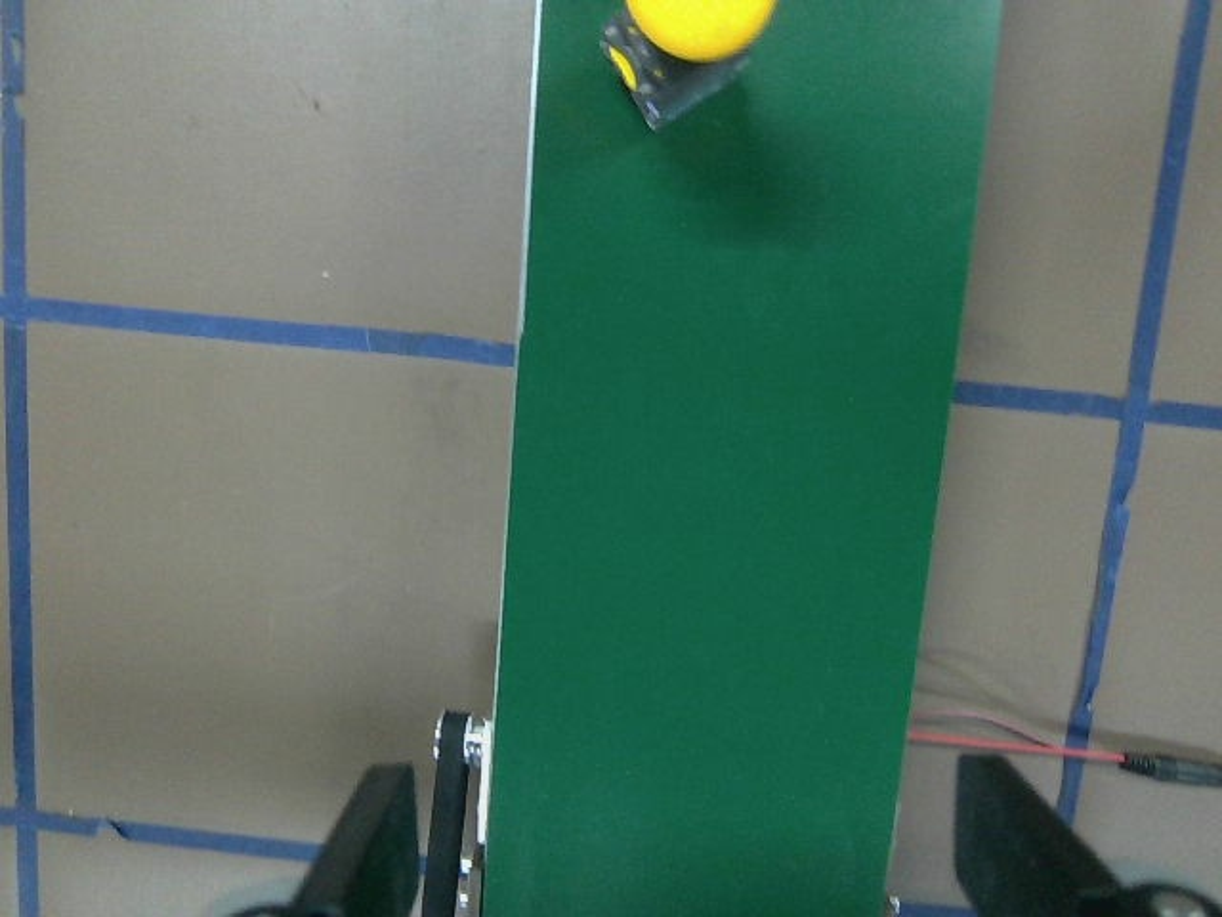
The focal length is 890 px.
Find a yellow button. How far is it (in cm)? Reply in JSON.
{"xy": [697, 29], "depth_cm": 19.2}
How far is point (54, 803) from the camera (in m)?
0.415
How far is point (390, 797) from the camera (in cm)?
13.3
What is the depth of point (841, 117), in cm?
29.1
